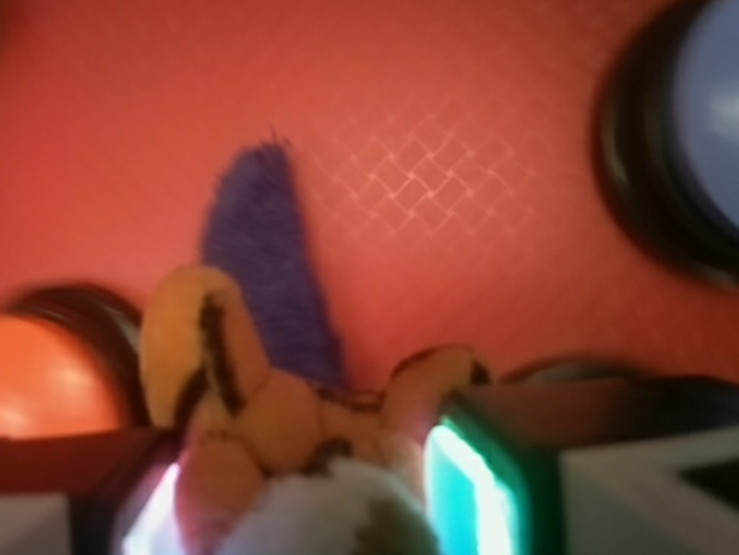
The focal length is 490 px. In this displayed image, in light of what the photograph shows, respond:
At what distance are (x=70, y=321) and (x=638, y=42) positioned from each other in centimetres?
18.9

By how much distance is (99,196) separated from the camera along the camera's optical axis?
0.551ft

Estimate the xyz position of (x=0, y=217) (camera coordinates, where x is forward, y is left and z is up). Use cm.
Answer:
(17.3, 14.3, 2.4)

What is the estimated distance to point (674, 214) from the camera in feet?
0.447

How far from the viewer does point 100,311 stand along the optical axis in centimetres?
15.1

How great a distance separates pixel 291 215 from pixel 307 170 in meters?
0.016

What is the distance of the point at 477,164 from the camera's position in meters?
0.155

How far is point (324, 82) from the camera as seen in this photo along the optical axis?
0.158 m

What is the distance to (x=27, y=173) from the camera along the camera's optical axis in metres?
0.171

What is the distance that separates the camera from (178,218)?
0.165m

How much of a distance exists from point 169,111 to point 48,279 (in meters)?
0.078

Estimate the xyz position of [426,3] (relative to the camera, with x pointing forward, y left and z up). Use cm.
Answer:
(15.4, -1.8, 8.5)

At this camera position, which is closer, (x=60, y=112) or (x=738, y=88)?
(x=738, y=88)

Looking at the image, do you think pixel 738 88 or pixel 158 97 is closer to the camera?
pixel 738 88

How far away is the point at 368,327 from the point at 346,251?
0.025 m

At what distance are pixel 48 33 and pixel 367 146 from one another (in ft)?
0.425

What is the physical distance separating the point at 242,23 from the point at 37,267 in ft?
0.385

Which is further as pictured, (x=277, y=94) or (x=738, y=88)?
(x=277, y=94)

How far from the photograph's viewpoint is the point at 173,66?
0.163 meters

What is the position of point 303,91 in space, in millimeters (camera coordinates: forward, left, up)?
(159, 21, 61)

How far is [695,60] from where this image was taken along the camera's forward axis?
12.3 centimetres
